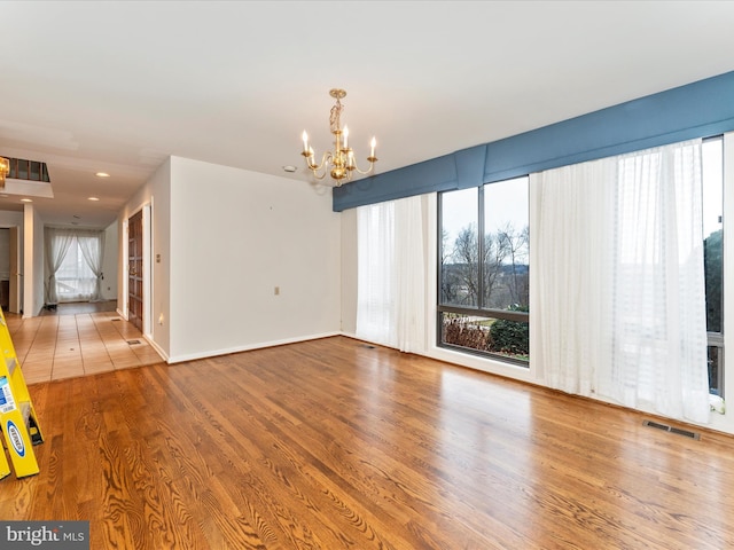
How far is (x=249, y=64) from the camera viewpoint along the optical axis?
238cm

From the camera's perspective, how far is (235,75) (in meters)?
2.50

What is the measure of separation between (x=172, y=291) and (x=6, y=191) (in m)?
4.90

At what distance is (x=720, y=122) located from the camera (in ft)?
8.41

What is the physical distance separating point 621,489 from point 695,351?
142cm

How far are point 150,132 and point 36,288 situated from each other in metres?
7.74

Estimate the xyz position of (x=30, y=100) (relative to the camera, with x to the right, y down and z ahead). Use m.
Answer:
(-2.74, -1.42, 2.87)

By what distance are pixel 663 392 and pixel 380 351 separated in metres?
3.19

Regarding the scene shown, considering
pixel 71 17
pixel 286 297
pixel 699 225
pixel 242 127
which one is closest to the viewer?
pixel 71 17

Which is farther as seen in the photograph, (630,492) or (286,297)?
(286,297)

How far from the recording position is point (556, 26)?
2018mm

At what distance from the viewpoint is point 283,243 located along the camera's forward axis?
548cm

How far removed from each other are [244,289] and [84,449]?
2852 mm

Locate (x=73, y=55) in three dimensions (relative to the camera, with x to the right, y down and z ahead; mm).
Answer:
(-1881, -1410, 2258)

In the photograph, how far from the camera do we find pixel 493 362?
13.4 ft

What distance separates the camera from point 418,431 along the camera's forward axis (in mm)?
2688

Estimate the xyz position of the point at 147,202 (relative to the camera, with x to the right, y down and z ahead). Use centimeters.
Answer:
(-344, -114, 552)

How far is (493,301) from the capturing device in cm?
418

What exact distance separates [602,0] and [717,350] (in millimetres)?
2684

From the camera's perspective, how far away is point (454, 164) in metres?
4.33

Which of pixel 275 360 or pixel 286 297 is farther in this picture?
pixel 286 297

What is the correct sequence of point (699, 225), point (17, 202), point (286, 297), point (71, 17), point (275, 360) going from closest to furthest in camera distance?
point (71, 17)
point (699, 225)
point (275, 360)
point (286, 297)
point (17, 202)

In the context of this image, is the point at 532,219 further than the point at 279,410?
Yes
